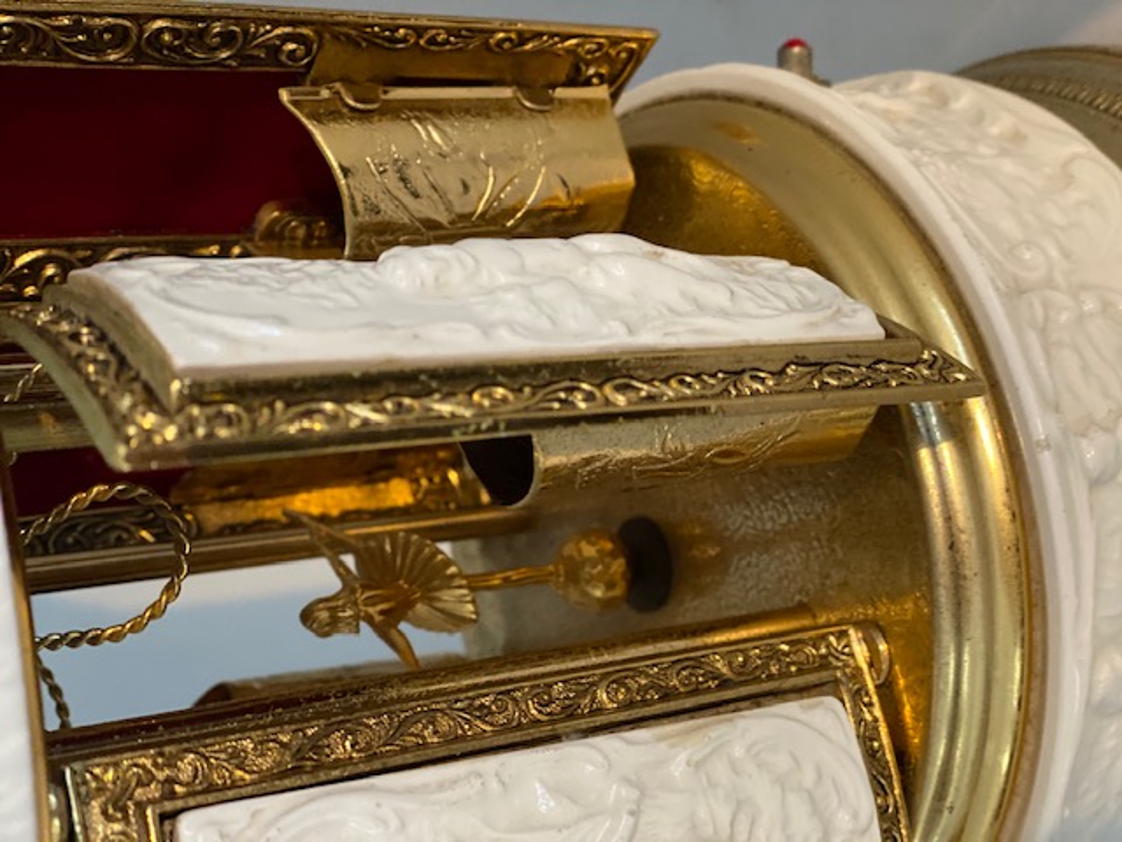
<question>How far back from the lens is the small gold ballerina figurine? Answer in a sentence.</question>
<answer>The picture puts the small gold ballerina figurine at a depth of 27.7 centimetres.</answer>
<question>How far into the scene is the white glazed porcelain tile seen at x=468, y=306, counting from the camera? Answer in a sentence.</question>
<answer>The distance from the camera to the white glazed porcelain tile seen at x=468, y=306 is 21.8 centimetres.</answer>
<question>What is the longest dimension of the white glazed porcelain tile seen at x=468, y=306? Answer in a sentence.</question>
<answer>The estimate for the length of the white glazed porcelain tile seen at x=468, y=306 is 7.7 centimetres.</answer>
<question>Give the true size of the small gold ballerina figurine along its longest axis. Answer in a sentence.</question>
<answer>Tip to tip, the small gold ballerina figurine measures about 4.6 centimetres.</answer>
